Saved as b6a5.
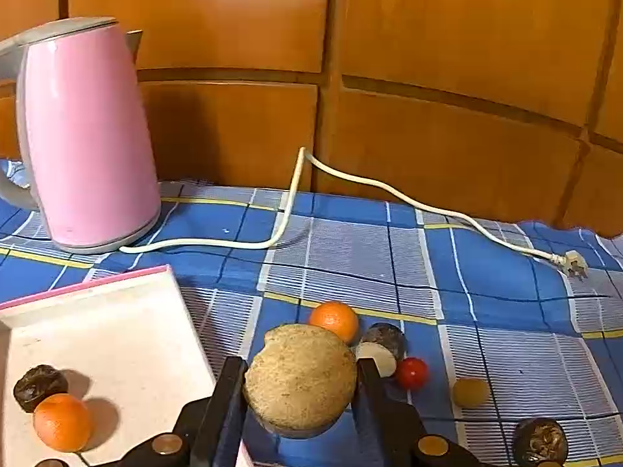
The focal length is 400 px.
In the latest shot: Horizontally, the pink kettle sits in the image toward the left.
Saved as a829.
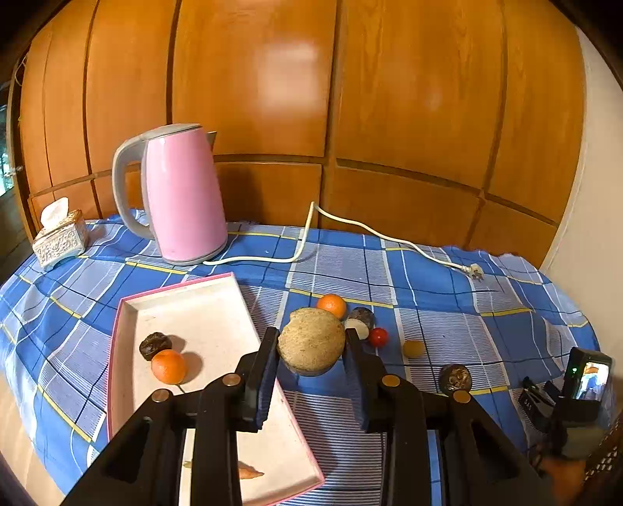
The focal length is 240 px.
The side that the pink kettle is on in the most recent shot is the left.
